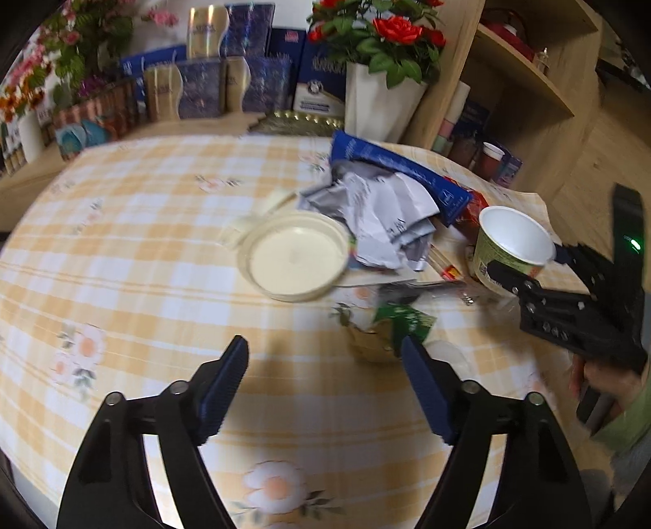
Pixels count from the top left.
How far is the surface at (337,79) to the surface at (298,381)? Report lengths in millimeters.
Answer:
roughly 716 millimeters
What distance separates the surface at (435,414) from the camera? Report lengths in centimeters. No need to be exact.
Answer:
Maybe 7 centimeters.
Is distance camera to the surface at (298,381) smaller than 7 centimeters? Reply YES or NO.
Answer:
NO
